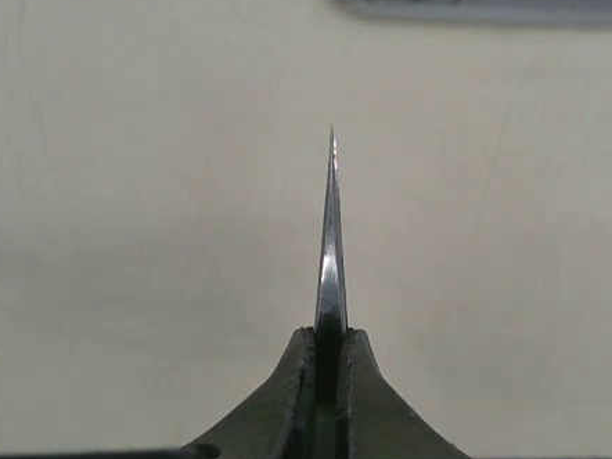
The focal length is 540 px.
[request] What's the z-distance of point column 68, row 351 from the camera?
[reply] That's 28 cm.
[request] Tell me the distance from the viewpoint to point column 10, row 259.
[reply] I'd say 28 cm.
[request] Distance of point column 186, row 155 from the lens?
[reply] Around 27 cm.
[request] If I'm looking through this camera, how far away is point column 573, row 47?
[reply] It's roughly 25 cm from the lens.
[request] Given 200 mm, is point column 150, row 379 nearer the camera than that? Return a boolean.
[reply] false
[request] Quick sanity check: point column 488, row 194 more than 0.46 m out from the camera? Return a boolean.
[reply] false
